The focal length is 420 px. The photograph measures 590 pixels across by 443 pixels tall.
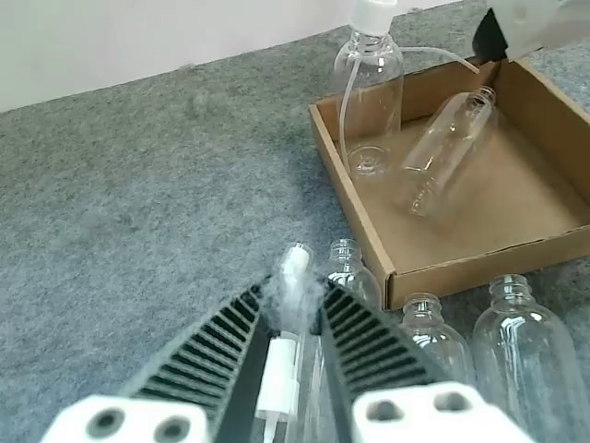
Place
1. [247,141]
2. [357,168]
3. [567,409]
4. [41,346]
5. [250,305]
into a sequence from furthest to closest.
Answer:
1. [247,141]
2. [357,168]
3. [41,346]
4. [567,409]
5. [250,305]

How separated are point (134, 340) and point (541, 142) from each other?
11.69 inches

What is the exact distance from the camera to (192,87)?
410mm

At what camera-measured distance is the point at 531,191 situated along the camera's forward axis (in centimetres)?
27.8

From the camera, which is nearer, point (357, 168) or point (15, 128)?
point (357, 168)

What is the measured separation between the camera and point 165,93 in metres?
0.41

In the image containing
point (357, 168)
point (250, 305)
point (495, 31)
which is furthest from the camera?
point (357, 168)

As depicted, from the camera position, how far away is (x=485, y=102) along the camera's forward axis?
1.066 ft

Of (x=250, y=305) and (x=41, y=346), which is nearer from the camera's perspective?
(x=250, y=305)

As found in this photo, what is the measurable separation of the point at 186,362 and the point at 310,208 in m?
0.21

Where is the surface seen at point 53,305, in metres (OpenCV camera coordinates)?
(-0.158, 0.056, 0.274)

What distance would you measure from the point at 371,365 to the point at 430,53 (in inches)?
14.69

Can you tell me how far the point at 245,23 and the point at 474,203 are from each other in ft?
0.93

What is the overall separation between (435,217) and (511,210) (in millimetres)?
47

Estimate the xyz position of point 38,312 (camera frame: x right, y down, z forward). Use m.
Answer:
(-0.167, 0.060, 0.272)

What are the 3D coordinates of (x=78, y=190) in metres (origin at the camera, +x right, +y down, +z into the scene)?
(-0.175, -0.024, 0.340)

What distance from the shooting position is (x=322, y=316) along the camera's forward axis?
0.373ft

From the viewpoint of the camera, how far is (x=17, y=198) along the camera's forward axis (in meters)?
0.34

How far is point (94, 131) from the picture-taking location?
386 mm

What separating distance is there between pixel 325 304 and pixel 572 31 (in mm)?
190

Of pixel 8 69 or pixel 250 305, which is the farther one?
pixel 8 69

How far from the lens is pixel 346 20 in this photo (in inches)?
17.13

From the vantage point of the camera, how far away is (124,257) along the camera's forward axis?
29.1 centimetres
